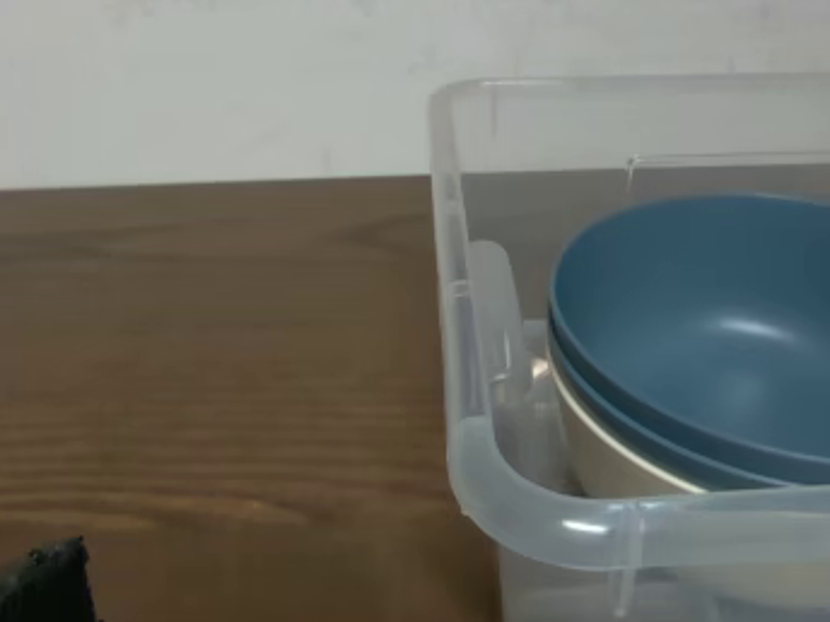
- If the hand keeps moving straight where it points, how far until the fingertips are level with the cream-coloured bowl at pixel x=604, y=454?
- 5.3 in more.
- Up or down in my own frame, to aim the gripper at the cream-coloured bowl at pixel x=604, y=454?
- Move the gripper down.
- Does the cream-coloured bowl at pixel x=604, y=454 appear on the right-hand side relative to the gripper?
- yep
